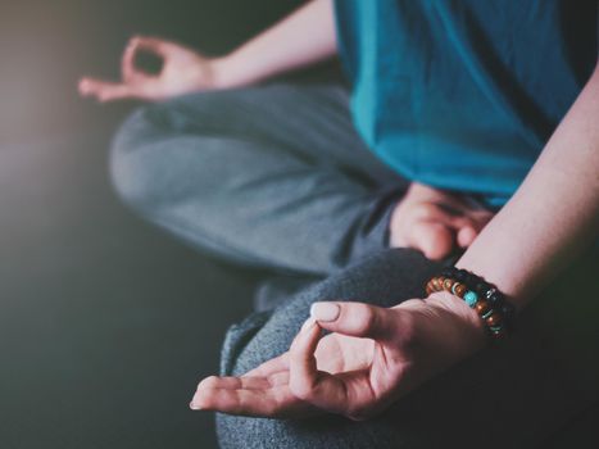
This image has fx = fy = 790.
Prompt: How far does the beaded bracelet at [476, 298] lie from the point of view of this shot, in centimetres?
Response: 51.3 cm

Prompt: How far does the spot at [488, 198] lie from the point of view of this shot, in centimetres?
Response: 69.8 cm

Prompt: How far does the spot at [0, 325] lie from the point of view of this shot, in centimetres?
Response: 74.7 cm

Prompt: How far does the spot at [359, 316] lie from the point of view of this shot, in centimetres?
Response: 44.6 cm

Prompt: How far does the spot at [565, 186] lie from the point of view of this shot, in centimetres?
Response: 52.9 cm

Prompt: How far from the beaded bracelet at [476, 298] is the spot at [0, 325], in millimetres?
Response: 462 mm

